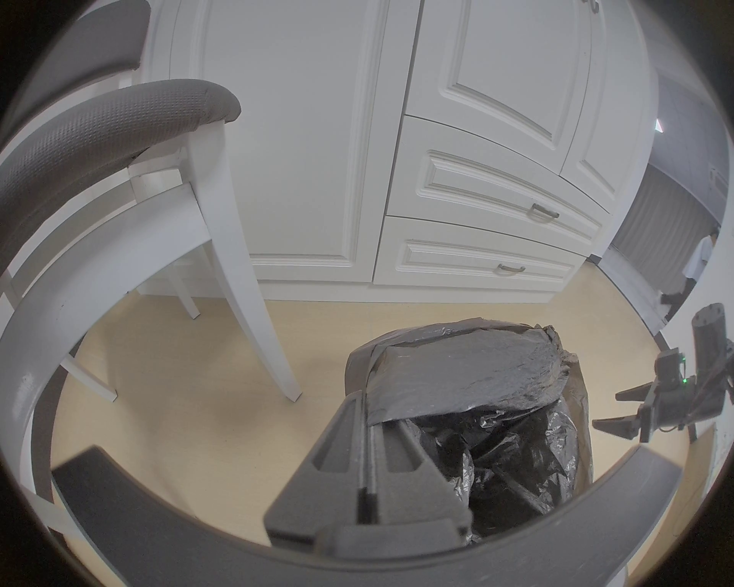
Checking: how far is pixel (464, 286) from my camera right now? 0.533 m.
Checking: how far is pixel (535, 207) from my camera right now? 0.355 m.
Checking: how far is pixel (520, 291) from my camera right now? 0.588 m.
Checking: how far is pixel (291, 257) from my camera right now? 0.423 m.
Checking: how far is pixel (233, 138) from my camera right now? 0.235 m.
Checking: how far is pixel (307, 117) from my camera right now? 0.235 m.
